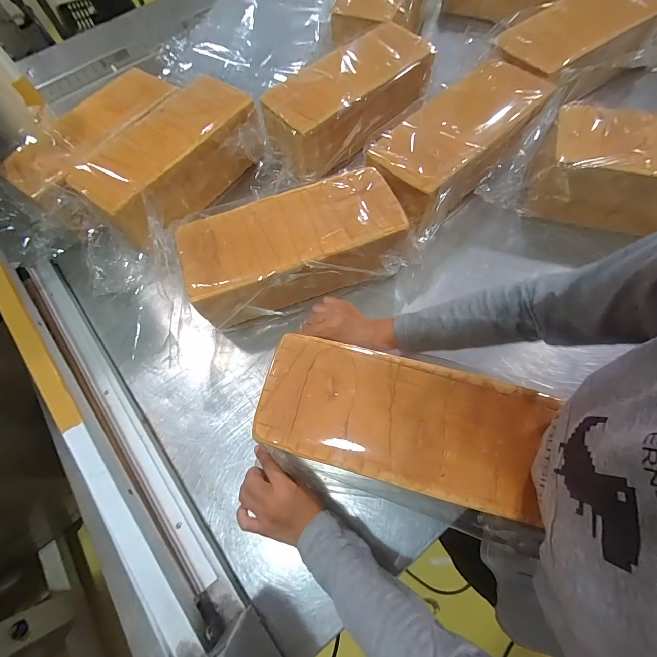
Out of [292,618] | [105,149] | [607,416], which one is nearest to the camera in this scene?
[607,416]

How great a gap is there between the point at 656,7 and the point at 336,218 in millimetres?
899

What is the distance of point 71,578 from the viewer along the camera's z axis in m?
1.055

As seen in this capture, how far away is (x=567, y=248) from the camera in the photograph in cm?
62.0

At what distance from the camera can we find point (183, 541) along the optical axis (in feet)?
1.448

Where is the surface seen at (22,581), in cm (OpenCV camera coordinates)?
(-93.4, 77.0, 100.8)

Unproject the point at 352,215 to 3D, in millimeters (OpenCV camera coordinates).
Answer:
(35, -169, 490)

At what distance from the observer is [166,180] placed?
55.8 centimetres

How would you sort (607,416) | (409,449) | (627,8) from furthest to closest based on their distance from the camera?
(627,8) → (409,449) → (607,416)

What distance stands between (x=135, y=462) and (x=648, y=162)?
2.822 ft

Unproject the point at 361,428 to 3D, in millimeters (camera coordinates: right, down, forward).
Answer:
(38, 115, 385)

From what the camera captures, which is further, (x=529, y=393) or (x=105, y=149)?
(x=105, y=149)

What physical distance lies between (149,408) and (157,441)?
5.5cm

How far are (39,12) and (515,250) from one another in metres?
1.935

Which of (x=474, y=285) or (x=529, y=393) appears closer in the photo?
(x=529, y=393)

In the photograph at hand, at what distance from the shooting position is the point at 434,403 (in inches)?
15.49

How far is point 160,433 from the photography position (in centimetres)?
51.5

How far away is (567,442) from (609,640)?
0.122 meters

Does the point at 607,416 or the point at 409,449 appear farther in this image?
the point at 409,449

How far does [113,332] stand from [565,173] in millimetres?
794

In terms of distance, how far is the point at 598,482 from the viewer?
0.227m

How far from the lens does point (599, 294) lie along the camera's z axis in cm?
29.2

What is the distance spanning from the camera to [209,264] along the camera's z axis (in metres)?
0.483
